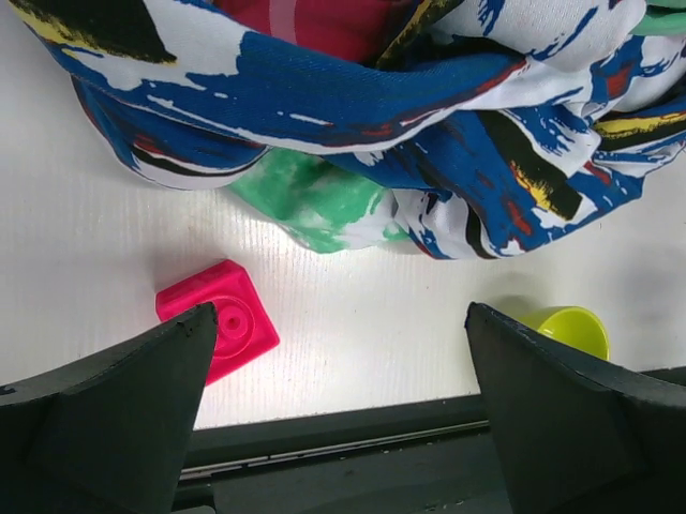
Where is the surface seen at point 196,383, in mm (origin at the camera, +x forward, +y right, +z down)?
(128, -45, 37)

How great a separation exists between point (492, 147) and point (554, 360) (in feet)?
0.488

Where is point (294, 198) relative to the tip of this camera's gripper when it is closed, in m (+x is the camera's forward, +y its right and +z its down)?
(0.106, -0.030, -0.057)

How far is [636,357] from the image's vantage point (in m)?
0.482

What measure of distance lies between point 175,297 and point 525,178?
20.0 cm

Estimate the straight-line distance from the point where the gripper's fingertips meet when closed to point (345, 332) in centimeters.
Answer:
17.7

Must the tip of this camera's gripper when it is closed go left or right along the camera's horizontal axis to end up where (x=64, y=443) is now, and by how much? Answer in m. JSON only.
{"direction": "left", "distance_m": 0.045}

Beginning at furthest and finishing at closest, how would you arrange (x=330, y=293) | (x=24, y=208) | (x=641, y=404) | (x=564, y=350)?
(x=330, y=293)
(x=24, y=208)
(x=564, y=350)
(x=641, y=404)

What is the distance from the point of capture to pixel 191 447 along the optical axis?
11.19 inches

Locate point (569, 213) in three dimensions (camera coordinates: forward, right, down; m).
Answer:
(0.272, 0.146, -0.033)

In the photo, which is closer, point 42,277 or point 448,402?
point 42,277

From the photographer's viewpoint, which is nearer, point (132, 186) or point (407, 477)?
point (132, 186)

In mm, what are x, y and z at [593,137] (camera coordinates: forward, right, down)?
(244, 145, -74)

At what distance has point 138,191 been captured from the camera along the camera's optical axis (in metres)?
0.256

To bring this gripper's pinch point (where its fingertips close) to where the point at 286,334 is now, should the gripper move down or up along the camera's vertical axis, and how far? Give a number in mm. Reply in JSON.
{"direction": "down", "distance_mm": 34}

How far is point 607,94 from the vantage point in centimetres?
23.1

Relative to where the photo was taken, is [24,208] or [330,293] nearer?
[24,208]

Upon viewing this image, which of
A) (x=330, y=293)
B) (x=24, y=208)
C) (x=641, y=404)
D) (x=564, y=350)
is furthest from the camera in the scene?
(x=330, y=293)

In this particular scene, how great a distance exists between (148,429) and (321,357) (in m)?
0.224

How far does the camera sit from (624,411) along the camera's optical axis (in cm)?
6.6

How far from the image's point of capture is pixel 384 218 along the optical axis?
288 mm

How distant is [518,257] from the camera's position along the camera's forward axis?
15.27 inches

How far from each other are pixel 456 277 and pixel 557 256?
4.91 inches

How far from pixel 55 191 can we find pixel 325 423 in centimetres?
24.0

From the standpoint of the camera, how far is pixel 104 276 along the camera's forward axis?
0.253 metres

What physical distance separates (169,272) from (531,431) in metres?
0.233

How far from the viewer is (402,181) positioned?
0.224m
